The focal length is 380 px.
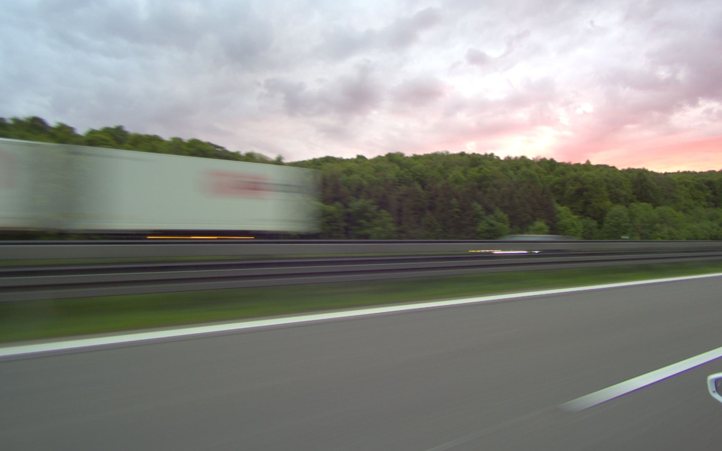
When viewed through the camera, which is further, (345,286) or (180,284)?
(345,286)

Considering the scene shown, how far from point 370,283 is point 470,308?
287 centimetres

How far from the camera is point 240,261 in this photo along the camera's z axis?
8743mm

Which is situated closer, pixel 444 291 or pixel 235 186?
pixel 444 291

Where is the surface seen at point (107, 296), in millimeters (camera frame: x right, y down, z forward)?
(-3662, 982, 5492)

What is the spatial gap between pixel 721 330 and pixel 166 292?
28.7 feet

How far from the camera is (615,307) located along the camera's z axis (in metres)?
7.80

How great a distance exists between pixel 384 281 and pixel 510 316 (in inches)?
108

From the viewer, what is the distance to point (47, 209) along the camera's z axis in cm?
1178

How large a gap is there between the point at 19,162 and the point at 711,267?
26.3 metres

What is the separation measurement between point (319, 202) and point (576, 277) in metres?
10.0

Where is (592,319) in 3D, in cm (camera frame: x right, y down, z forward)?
(404, 157, 666)

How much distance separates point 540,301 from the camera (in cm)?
817

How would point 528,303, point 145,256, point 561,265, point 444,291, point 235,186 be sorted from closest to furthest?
point 145,256 → point 528,303 → point 444,291 → point 561,265 → point 235,186

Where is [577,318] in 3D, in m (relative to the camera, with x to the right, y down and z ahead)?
(3.73, 1.55, 6.59)

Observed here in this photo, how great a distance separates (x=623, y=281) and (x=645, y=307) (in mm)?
4574

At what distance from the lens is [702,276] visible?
1354 centimetres

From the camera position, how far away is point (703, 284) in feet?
37.6

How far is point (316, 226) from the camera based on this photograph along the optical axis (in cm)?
1655

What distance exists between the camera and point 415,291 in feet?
27.1

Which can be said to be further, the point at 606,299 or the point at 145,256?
the point at 606,299

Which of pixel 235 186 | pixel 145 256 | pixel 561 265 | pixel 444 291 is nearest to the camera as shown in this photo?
pixel 145 256

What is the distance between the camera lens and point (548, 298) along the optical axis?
8514 mm
